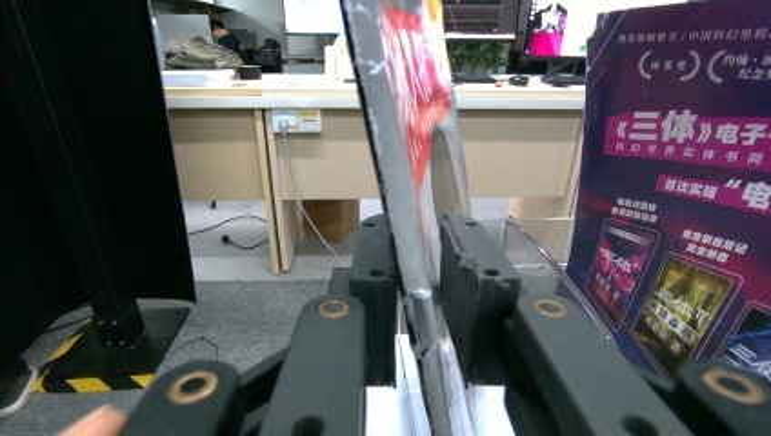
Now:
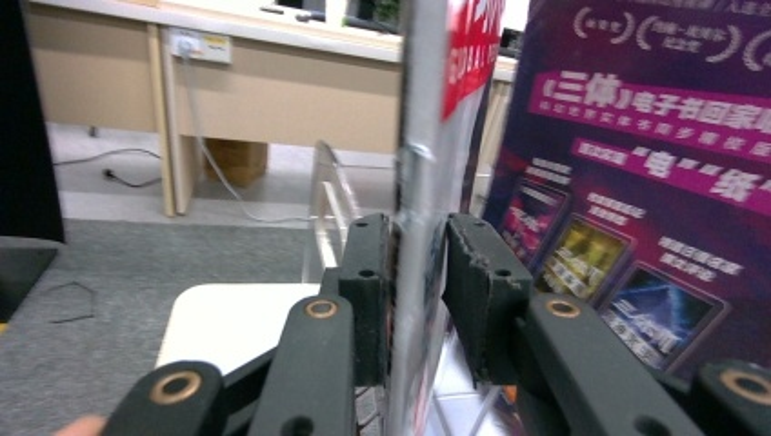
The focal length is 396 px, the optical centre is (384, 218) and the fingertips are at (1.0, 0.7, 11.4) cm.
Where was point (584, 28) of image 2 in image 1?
[649, 69]
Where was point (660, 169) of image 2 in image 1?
[760, 201]
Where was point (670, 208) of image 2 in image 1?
out of view
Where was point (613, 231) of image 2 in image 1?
[717, 269]
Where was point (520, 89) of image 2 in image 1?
[592, 133]
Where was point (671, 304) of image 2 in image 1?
out of view
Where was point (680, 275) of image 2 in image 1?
out of view
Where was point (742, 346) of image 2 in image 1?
out of view
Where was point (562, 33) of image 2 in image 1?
[627, 77]
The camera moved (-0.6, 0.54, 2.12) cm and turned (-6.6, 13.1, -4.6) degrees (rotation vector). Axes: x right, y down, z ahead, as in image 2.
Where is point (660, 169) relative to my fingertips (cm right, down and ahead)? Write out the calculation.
In image 1: (760, 201)
Lens distortion: small
Corrected for the turn = (760, 201) rotated by (6.6, -13.1, 4.6) degrees = (620, 184)
Disparity in x = 620 − 660 = -40 px
Pixels from centre = 620 − 384 = 236 px
Depth = (focal length × move right − pixels from centre × move ahead) ÷ disparity = (396 × (-0.6) − 236 × 2.12) ÷ (-40) = (-237.6 − 500.32) ÷ (-40) = -737.92 ÷ (-40) = 18.4 cm
Right of the camera ≈ 13.0 cm
Down from the camera ≈ -2.3 cm
From the fingertips = (right, down, depth) − fingertips = (13.0, -2.3, 18.4) − (1.0, 0.7, 11.4) = (12.0, -3.0, 7.0) cm
If I closed now, would that point be between the fingertips? no
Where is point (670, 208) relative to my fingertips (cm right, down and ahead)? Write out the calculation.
In image 1: out of view, so can't triangulate
Depth by eye ≈ 18.1 cm
Right of the camera = (x − centre x) × depth ÷ focal length = (670 − 384) × 18.1 ÷ 396 = 13.1 cm
Down from the camera = (y − centre y) × depth ÷ focal length = (208 − 218) × 18.1 ÷ 396 = -0.5 cm
From the fingertips = (right, down, depth) − fingertips = (13.1, -0.5, 18.1) − (1.0, 0.7, 11.4) = (12.1, -1.2, 6.7) cm
If I closed now, would that point be between the fingertips? no
